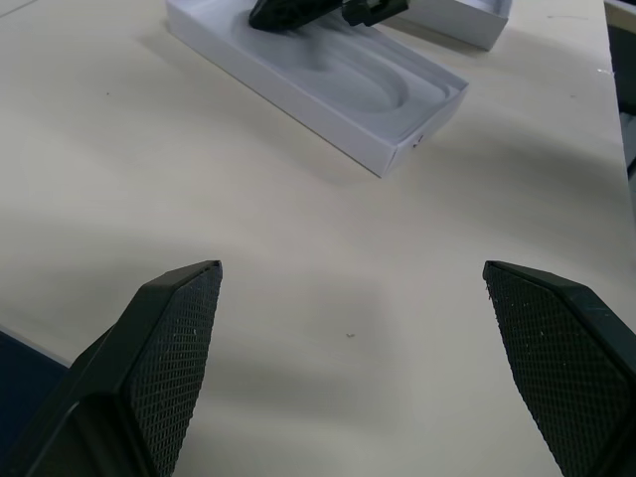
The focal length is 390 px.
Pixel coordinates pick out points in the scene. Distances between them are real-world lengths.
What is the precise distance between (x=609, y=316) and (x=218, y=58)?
0.226m

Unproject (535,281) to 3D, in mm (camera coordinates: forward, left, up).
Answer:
(82, -46, -9)

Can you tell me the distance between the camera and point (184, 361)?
75mm

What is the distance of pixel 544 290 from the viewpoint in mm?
77

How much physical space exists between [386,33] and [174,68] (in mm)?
161

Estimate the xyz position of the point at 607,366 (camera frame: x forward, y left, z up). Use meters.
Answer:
(0.060, -0.045, -0.020)

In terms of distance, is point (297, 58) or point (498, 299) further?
point (297, 58)

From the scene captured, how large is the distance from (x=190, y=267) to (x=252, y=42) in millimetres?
195

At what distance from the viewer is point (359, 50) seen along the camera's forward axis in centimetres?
25.3

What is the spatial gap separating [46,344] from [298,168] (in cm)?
12.9

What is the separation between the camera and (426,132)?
22.2cm

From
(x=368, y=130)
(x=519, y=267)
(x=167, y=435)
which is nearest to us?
(x=167, y=435)

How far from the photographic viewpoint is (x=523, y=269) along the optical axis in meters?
0.089

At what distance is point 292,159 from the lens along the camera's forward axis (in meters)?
0.202

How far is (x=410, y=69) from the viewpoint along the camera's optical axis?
0.820 feet

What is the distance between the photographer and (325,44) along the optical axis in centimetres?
25.2

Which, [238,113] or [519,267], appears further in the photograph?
[238,113]

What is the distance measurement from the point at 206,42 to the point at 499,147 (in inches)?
7.37

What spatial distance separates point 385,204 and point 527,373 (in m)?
0.125

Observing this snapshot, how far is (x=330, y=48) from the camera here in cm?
25.1

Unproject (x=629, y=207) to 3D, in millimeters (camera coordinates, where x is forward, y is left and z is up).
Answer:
(234, -189, 20)

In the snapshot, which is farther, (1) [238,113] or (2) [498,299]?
(1) [238,113]

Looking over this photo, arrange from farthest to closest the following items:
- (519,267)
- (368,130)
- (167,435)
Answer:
(368,130)
(519,267)
(167,435)
